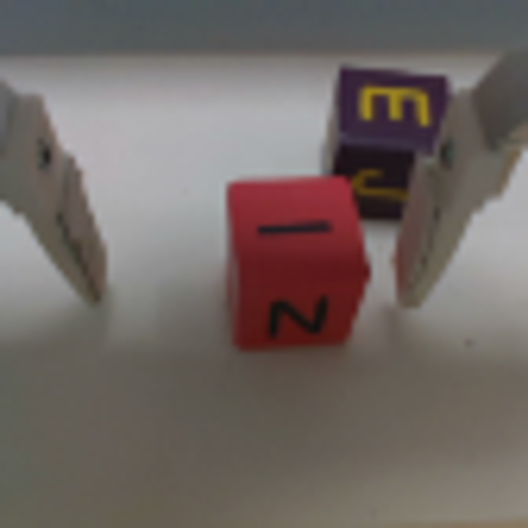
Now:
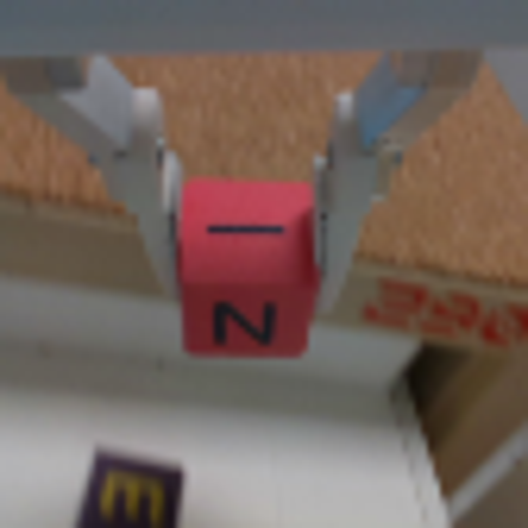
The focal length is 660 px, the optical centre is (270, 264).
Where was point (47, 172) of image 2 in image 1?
out of view
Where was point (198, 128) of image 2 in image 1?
out of view
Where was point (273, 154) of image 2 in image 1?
out of view
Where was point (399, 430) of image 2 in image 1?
out of view
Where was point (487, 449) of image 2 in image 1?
out of view
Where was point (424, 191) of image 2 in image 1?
out of view
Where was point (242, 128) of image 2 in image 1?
out of view
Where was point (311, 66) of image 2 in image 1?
out of view
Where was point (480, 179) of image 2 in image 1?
out of view
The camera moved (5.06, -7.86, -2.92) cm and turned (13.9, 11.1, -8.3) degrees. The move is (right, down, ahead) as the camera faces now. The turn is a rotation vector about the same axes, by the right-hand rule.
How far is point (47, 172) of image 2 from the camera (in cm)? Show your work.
Match in image 1: out of view, so can't triangulate
Estimated depth: about 23.7 cm
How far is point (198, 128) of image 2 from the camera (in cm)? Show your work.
Match in image 1: out of view, so can't triangulate
Estimated depth: about 29.2 cm
